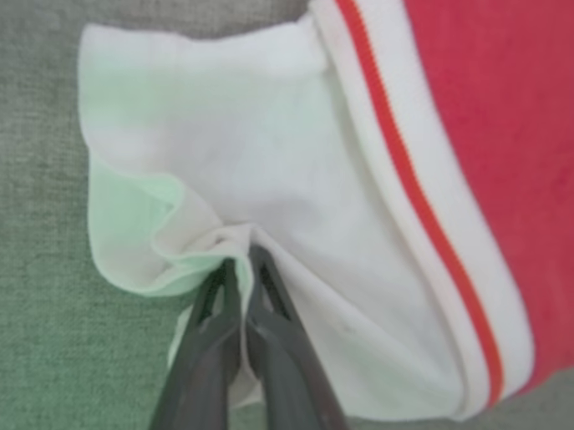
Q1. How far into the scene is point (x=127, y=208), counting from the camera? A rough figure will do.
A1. 83 millimetres.

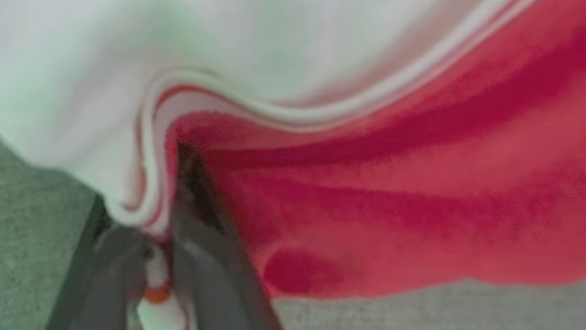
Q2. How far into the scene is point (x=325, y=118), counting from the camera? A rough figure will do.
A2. 87 millimetres.

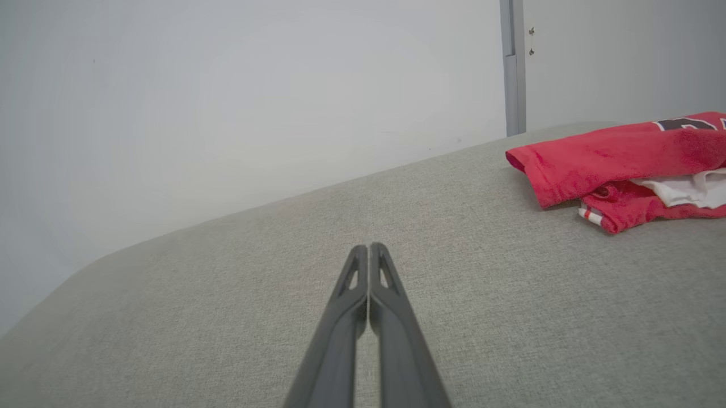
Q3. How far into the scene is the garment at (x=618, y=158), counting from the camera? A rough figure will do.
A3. 242 millimetres.

